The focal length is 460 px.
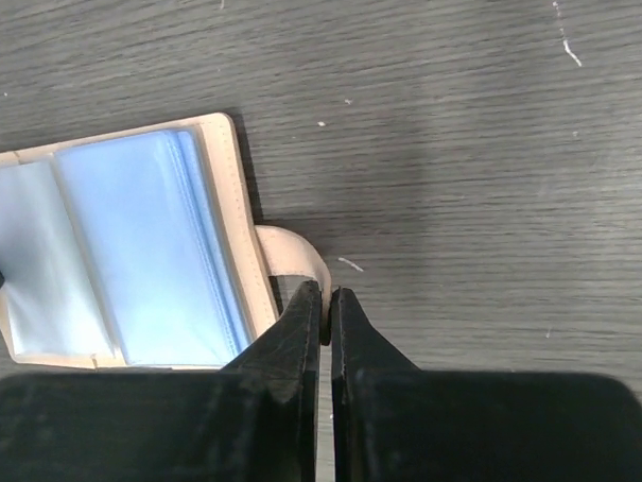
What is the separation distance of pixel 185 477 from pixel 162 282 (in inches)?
6.43

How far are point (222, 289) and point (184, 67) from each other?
0.08m

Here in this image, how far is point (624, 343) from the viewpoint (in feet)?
0.48

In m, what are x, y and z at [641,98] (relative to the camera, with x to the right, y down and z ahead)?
(0.091, -0.040, 0.126)

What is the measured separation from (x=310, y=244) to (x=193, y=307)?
5.4cm

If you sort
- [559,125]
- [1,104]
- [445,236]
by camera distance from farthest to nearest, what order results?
[1,104] → [445,236] → [559,125]

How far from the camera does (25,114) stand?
0.19 meters

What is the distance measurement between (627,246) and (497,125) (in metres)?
0.06

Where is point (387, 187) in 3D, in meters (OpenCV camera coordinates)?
(0.023, -0.018, 0.156)

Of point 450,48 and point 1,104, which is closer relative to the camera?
point 450,48

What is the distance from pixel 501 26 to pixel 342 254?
0.09 m

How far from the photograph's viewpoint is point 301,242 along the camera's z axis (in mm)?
169

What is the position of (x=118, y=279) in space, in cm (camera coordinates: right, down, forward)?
(-8.4, 1.6, 19.2)

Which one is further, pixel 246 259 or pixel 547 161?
pixel 246 259

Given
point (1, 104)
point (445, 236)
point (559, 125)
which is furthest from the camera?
point (1, 104)

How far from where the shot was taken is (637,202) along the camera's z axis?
13.4 centimetres

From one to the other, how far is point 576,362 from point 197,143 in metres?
0.15

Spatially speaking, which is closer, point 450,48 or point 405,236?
point 450,48

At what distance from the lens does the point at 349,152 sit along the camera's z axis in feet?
0.52

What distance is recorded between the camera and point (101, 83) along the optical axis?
7.03 inches

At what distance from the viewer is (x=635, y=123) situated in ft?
0.42

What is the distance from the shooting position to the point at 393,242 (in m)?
0.16

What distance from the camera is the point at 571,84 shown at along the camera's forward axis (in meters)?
0.13
